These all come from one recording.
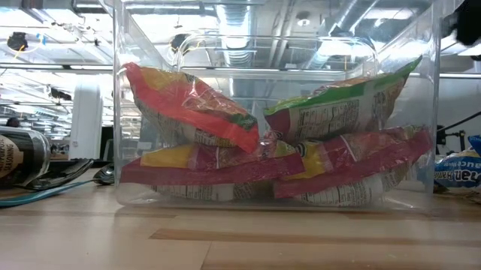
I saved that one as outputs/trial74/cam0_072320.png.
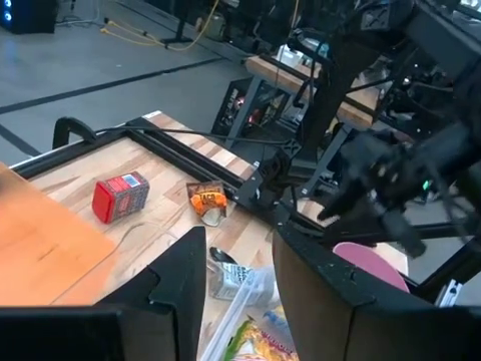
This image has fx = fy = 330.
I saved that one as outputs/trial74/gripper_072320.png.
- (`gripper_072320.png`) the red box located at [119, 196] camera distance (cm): 51.5
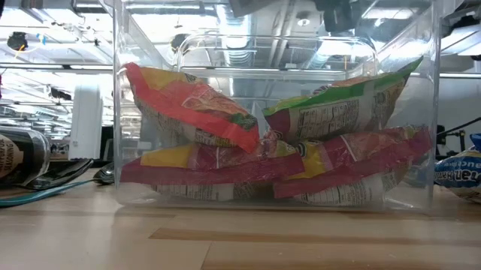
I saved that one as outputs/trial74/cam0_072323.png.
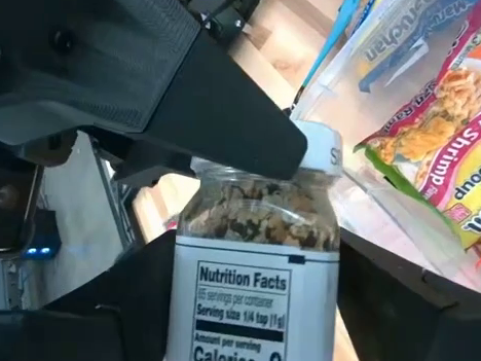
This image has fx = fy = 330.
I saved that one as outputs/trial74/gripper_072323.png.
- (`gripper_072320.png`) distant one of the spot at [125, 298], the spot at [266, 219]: spot at [266, 219]
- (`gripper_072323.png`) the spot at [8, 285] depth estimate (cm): 312.6
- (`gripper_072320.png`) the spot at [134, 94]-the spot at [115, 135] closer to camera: spot at [115, 135]
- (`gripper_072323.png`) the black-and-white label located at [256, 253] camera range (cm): 8.0
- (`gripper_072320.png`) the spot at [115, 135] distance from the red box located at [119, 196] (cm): 27.7
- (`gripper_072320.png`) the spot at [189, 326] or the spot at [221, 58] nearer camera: spot at [189, 326]
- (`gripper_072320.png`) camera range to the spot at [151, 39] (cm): 461.6
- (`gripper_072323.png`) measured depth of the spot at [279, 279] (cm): 7.9
